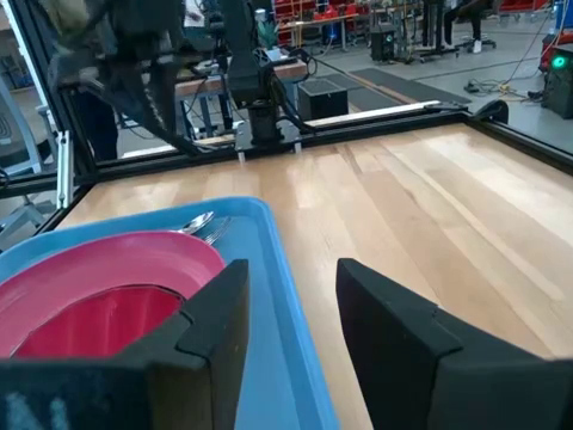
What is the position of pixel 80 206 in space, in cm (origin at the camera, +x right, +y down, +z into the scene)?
(-36.1, -1.6, 64.8)

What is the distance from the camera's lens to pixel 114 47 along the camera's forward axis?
1.211ft

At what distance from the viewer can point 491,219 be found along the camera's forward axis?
43.8 cm

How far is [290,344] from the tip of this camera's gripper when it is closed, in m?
0.20

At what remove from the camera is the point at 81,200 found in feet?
2.21

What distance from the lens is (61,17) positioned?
0.35m

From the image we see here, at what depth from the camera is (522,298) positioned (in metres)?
0.33

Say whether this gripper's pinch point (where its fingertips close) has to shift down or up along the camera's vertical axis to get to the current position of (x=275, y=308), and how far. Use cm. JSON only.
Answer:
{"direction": "down", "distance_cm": 6.6}

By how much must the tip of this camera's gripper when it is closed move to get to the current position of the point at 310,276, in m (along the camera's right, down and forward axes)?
(0.022, 0.043, 0.280)

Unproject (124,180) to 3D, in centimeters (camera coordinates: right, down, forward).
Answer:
(-31.7, -6.7, 73.4)

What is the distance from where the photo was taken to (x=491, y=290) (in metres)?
0.34

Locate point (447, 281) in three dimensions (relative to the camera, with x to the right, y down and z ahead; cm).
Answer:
(14.3, 5.9, 35.7)

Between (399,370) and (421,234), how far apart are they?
1.247 feet

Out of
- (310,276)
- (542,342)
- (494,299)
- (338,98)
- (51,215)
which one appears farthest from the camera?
(338,98)

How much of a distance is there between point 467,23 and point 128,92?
19.350 ft

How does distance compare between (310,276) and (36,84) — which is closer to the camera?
(310,276)

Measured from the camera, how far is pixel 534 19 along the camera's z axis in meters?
5.35

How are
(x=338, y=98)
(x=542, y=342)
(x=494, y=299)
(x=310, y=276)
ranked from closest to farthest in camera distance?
(x=542, y=342) → (x=494, y=299) → (x=310, y=276) → (x=338, y=98)

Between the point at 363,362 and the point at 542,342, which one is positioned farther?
the point at 542,342

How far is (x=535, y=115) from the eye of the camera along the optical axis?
136.69 inches

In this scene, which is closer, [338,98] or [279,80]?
[279,80]

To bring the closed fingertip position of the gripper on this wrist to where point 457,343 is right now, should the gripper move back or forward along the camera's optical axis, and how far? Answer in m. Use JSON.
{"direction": "back", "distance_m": 0.047}

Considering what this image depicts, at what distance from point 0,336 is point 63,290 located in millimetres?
72

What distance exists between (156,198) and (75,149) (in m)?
0.23

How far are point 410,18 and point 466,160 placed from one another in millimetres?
5239

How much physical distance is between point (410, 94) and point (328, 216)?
3472mm

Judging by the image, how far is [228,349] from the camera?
0.07 m
